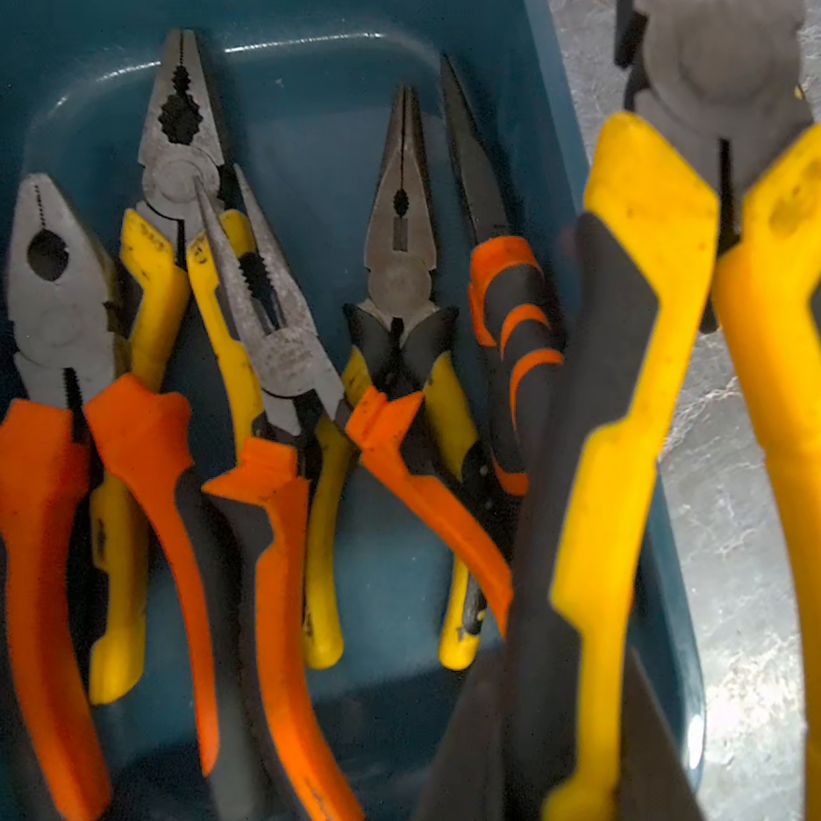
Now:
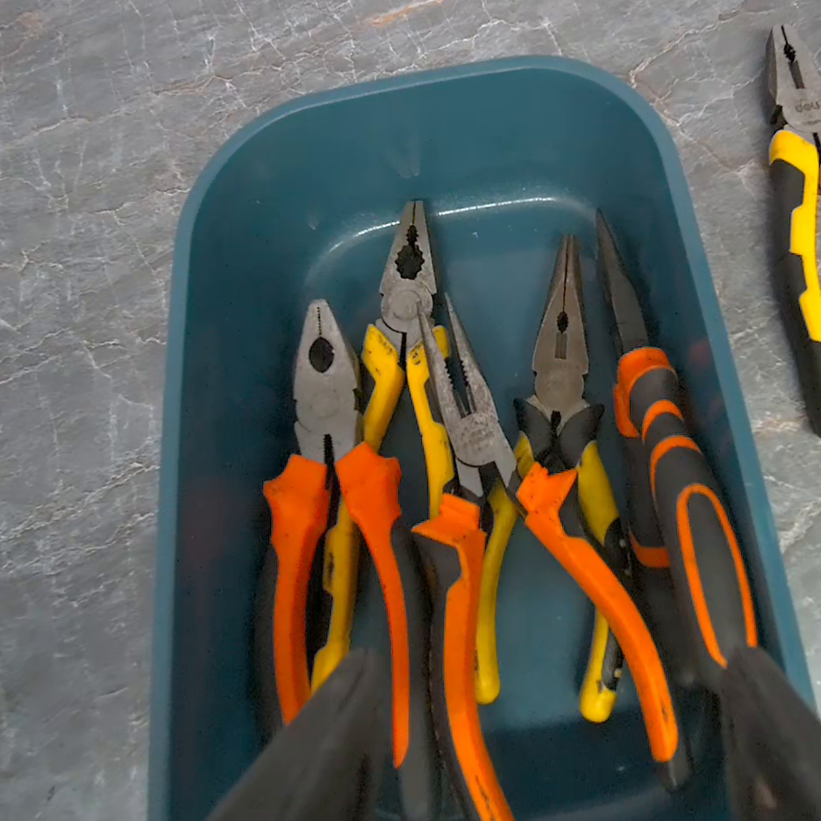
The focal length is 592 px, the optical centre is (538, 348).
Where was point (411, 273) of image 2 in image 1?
[185, 135]
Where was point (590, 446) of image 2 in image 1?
[442, 359]
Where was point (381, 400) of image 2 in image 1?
[154, 313]
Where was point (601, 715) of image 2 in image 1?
[462, 662]
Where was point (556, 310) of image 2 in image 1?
[393, 188]
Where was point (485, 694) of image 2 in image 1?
[324, 659]
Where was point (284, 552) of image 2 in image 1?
[15, 535]
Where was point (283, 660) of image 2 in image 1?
[28, 679]
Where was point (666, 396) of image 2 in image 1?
[528, 299]
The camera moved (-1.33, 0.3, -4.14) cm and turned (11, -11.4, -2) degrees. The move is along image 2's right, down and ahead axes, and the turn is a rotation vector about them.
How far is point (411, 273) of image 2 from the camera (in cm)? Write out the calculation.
Match in image 1: (185, 135)
Lens distortion: small, but non-square pixels can throw off triangulation
Depth by eye: about 24.0 cm
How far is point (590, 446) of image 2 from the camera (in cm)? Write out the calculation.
Match in image 1: (442, 359)
Lens distortion: small
Corrected for the turn = (442, 359) rotated by (-11, 11.4, 2) degrees = (558, 473)
Shift in x = 558 - 590 = -32 px
Pixels from centre = 558 - 538 = 20 px
Depth = (focal length * move right - pixels from centre * move ahead) / shift = (592 * (-1.33) - 20 * (-4.14)) / (-32) = (-787.36 - (-82.8)) / (-32) = -704.56 / (-32) = 22.0 cm
